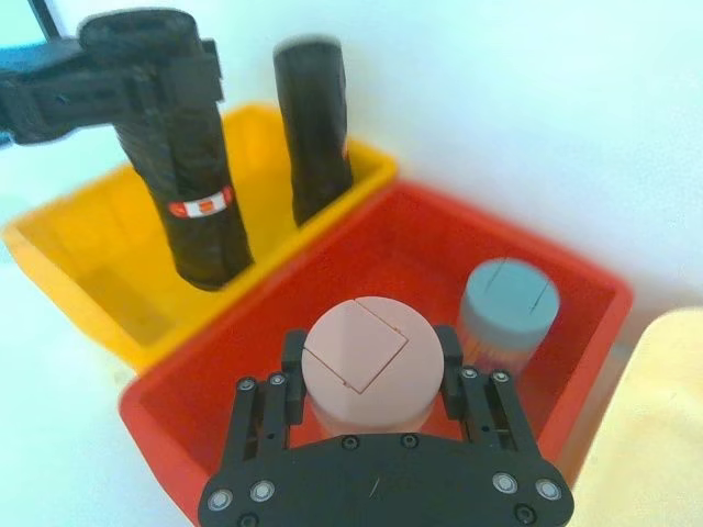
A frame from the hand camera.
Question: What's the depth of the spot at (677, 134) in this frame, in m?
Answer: It's 0.224 m away.

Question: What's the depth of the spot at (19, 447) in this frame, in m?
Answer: It's 0.268 m away.

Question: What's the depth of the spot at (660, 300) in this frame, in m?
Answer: It's 0.278 m away.

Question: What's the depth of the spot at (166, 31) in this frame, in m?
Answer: It's 0.171 m away.

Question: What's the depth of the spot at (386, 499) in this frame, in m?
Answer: It's 0.096 m away.

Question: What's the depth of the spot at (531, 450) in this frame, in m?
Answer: It's 0.123 m away.

